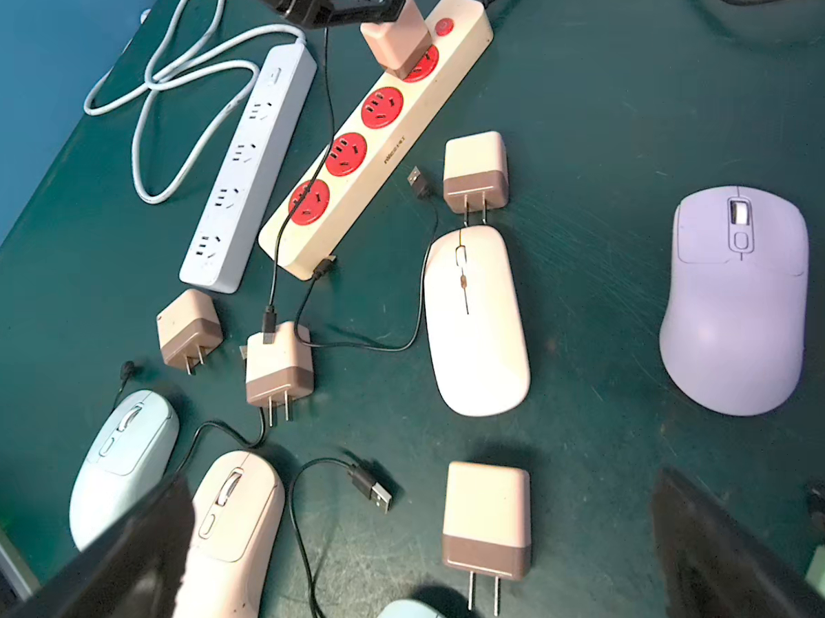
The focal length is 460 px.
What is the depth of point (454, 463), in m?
0.251
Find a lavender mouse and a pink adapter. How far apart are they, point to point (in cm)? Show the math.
Lavender mouse: pixel (741, 298), depth ≈ 22.3 cm
Pink adapter: pixel (396, 41), depth ≈ 34.5 cm
Gap in the image plane ≈ 23.7 cm
Depth gap = 34.5 - 22.3 = 12.2 cm
Straight-line distance = √(gap in the image plane² + depth gap²) = √(23.7² + 12.2²) = 26.7 cm
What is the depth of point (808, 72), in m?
0.285
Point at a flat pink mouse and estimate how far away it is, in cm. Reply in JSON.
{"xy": [475, 321], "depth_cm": 27.8}
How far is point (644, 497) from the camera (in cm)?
23.4
